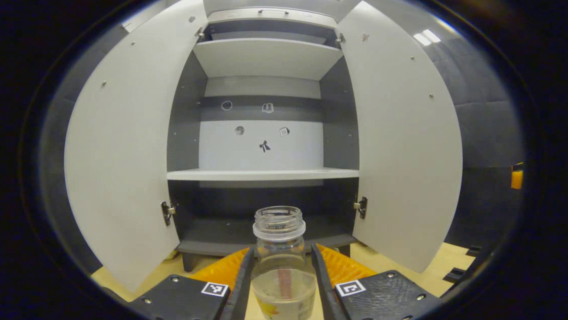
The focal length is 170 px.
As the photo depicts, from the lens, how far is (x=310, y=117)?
0.675 m

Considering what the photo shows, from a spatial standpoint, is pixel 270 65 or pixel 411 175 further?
pixel 270 65

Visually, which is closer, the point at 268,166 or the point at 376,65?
the point at 376,65

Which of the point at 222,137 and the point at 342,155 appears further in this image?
the point at 222,137

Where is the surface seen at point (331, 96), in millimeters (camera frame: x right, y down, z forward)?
(184, -280, 569)

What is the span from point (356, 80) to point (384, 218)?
41.7 cm

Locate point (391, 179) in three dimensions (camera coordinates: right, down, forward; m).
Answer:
(0.222, 0.043, 0.281)

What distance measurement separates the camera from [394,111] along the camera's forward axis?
264mm

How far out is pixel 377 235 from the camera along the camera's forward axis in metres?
0.290

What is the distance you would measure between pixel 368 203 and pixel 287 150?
40.1 cm

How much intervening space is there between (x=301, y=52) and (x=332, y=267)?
2.116 ft

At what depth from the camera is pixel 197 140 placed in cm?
56.2

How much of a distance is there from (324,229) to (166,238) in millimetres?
439

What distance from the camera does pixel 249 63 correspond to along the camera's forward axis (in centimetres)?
53.0

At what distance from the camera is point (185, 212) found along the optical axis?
1.340ft

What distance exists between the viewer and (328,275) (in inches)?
3.03

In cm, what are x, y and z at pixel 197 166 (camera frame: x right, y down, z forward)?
(-33.9, 2.5, 57.3)

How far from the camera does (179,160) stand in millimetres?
412

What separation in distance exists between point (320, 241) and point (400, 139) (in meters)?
0.343

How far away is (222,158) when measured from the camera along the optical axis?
0.607 metres

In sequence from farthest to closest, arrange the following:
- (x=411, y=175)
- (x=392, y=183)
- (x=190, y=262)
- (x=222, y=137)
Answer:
(x=222, y=137)
(x=190, y=262)
(x=392, y=183)
(x=411, y=175)

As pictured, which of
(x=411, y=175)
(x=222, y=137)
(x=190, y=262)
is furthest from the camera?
(x=222, y=137)

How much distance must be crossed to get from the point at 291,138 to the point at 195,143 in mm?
386
